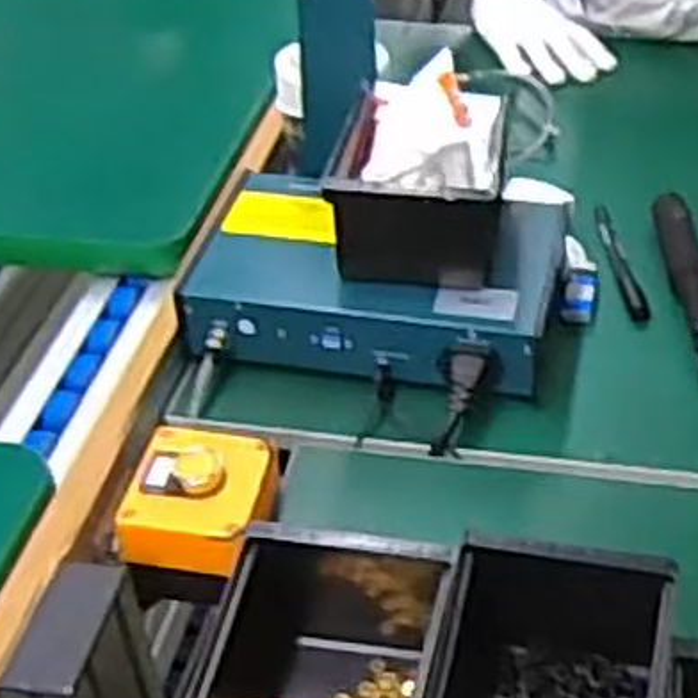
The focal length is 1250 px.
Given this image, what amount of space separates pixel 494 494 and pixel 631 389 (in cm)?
12.1

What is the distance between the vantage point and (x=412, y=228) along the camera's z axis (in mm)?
773

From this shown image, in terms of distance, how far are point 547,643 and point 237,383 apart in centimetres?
27.0

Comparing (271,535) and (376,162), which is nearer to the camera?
(271,535)

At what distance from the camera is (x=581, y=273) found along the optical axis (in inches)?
34.28

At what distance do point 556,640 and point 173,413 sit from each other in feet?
0.932

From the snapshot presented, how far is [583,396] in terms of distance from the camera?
78.2 centimetres

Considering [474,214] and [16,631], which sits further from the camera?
[474,214]

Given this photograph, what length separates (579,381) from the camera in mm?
795

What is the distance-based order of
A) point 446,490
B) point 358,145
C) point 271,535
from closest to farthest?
point 271,535, point 446,490, point 358,145

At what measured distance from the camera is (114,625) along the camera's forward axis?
634mm

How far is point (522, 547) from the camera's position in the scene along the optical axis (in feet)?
1.935

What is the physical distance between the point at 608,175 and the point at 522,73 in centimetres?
17.0

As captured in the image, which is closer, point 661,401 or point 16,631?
point 16,631

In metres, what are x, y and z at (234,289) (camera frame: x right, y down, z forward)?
(-0.072, -0.037, 0.802)

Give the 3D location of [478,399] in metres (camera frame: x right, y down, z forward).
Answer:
(0.079, 0.031, 0.763)

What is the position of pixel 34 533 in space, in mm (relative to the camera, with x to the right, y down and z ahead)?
(-165, 97, 669)

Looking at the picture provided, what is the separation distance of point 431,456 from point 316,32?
32.7 cm

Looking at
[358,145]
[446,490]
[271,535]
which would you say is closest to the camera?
[271,535]

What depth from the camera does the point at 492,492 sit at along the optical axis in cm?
74.4

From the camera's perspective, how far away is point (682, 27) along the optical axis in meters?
1.136

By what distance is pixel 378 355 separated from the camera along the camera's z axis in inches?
30.86

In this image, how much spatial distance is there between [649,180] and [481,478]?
339mm
